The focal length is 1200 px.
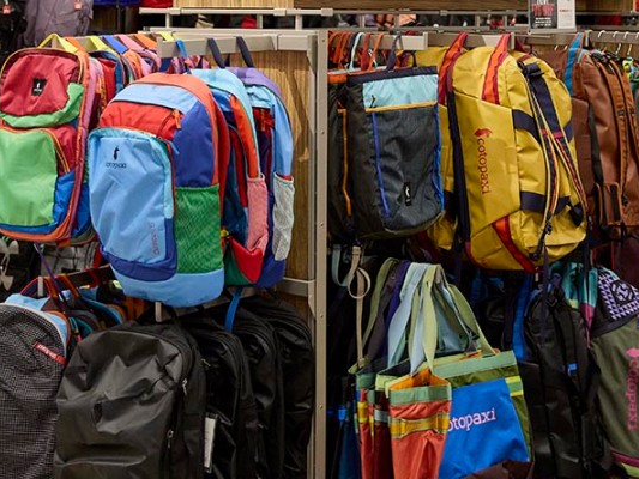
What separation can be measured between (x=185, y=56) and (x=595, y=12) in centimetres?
228

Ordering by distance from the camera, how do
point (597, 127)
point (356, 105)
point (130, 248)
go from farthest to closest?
point (597, 127), point (356, 105), point (130, 248)

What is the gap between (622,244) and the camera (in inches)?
152

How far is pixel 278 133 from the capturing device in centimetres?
272

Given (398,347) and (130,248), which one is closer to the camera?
(130,248)

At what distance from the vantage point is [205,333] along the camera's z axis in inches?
107

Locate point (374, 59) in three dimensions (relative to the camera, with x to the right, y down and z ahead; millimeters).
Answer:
(149, -486, 3228)

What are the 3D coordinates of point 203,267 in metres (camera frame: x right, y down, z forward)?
(-0.24, 0.06, 2.50)

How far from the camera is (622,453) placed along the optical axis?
11.4ft

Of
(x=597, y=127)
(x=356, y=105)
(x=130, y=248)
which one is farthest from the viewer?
(x=597, y=127)

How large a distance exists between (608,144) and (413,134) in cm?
83

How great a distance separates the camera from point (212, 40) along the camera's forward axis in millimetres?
2837

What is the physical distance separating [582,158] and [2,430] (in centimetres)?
185

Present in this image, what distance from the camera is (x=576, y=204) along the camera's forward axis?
3357 millimetres

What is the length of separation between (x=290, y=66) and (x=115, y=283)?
701 millimetres

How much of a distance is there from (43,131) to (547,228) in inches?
54.9

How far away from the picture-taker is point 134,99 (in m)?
2.48

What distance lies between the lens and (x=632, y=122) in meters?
3.63

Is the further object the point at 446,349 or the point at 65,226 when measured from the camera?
the point at 446,349

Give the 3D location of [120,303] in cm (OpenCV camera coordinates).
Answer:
(-49, 16, 293)

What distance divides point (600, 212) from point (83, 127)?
1.67m

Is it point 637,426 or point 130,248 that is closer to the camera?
point 130,248

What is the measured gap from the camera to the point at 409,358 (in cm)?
313
